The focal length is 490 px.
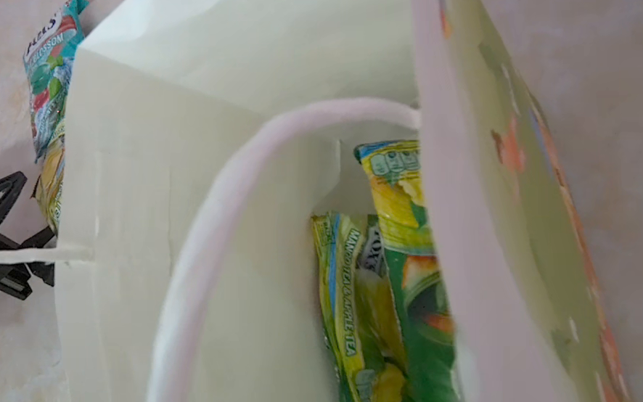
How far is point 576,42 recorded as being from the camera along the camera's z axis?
0.349m

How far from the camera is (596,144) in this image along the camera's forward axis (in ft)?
1.116

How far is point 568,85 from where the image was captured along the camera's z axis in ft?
1.144

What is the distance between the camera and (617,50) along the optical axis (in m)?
0.341

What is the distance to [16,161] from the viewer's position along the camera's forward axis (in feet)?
1.908

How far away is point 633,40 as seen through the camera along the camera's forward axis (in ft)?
1.110

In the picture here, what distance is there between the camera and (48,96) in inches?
20.14
